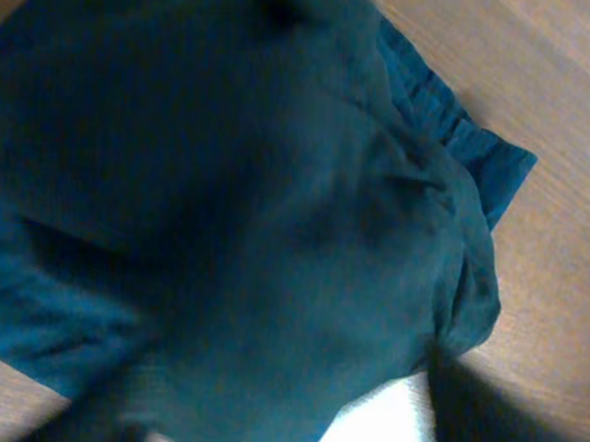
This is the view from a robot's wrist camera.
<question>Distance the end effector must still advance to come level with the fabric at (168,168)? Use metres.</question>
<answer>Approx. 0.117 m.</answer>
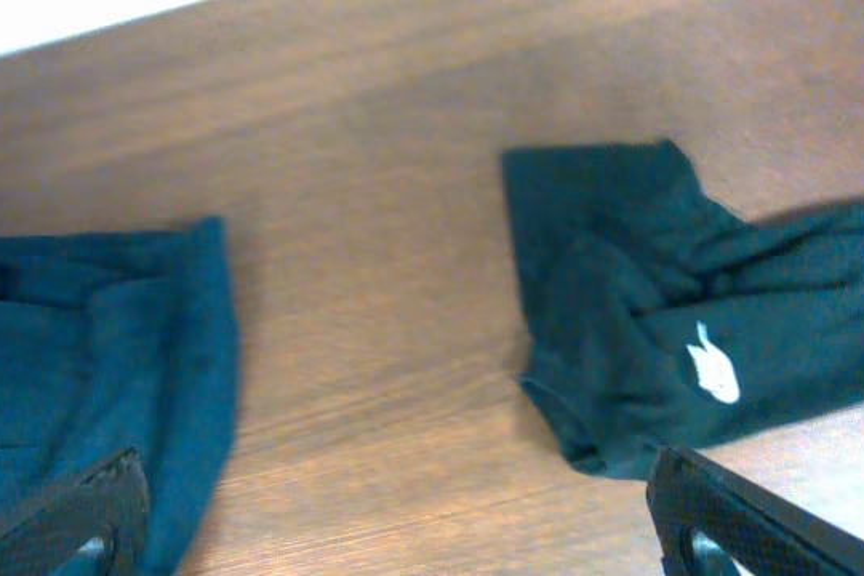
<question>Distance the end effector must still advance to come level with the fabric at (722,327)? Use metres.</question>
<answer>Approx. 0.205 m.</answer>
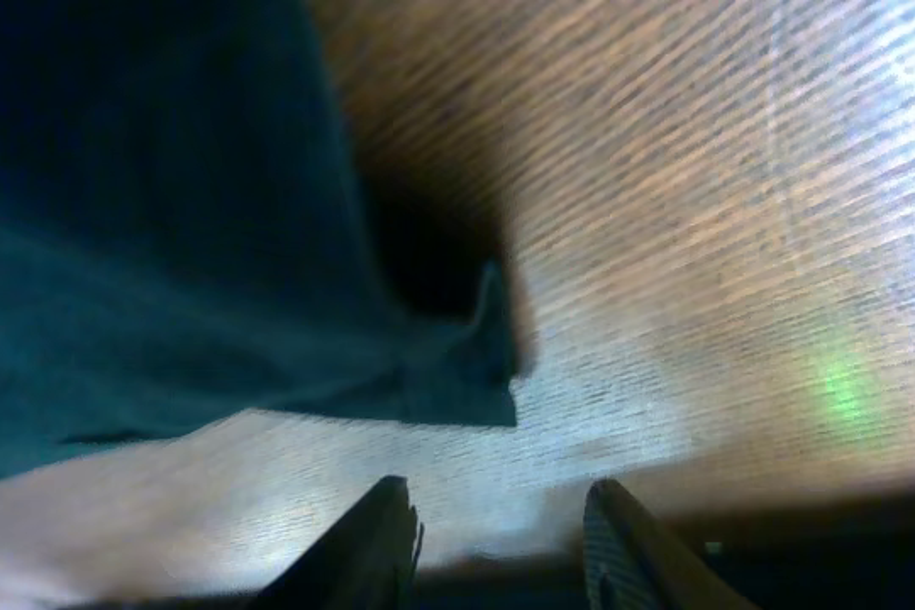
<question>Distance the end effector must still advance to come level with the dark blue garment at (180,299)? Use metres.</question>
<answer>Approx. 0.016 m.</answer>
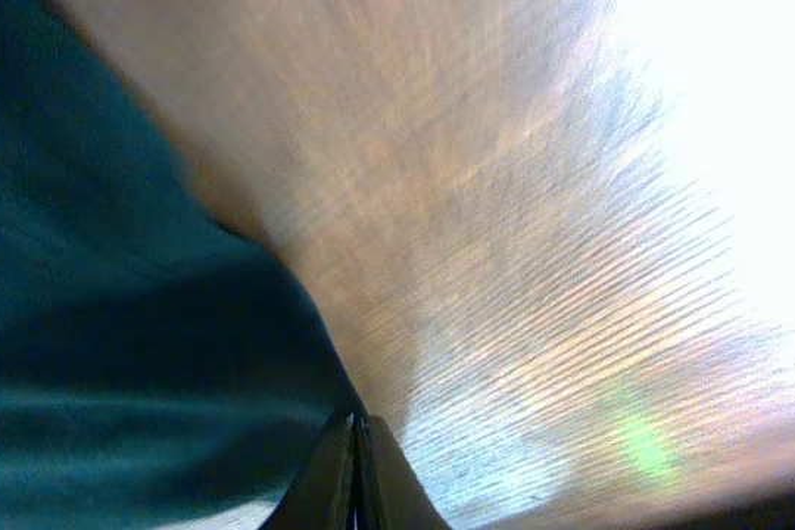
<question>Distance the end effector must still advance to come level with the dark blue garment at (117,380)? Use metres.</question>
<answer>Approx. 0.028 m.</answer>
